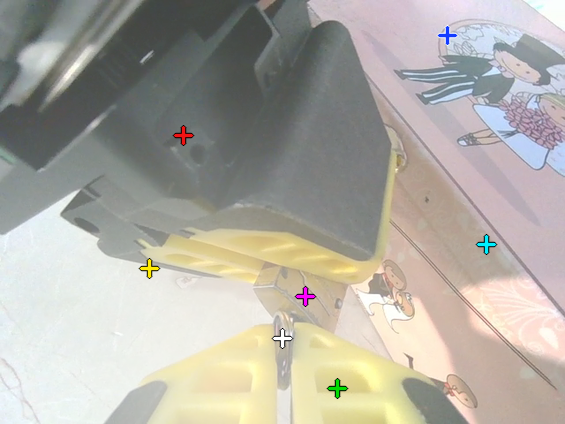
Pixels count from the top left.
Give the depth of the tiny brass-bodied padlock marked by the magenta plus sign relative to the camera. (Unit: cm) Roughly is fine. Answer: 9 centimetres
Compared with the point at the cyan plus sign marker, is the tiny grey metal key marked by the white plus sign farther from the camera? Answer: Nope
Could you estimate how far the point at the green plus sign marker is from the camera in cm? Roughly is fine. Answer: 7 centimetres
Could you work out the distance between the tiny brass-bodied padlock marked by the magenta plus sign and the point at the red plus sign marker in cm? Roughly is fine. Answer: 5 centimetres
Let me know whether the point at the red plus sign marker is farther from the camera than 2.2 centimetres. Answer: Yep
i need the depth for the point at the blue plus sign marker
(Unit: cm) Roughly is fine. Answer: 17 centimetres
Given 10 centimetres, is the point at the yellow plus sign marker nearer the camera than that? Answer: Nope
